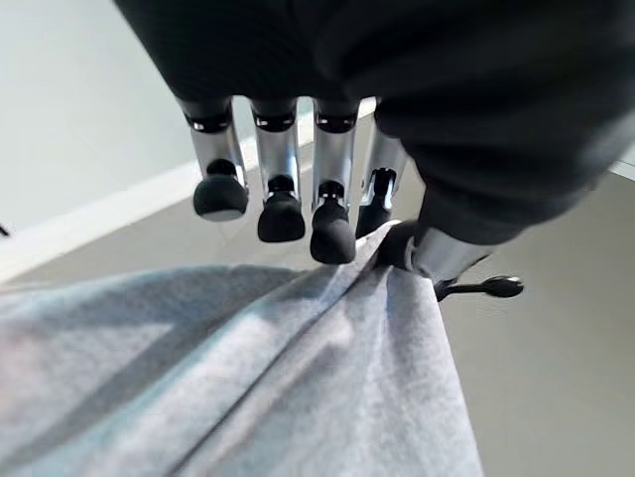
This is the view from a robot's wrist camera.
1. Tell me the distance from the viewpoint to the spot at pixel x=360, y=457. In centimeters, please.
~7.8 cm
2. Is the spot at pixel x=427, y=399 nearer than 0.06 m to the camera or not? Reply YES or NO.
NO
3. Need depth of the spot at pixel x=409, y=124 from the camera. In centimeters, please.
~5.8 cm
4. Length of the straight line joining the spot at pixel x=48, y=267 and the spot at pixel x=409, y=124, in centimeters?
~72.8 cm
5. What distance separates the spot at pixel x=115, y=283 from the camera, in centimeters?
~10.3 cm
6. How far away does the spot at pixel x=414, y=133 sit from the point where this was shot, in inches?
~2.3 in
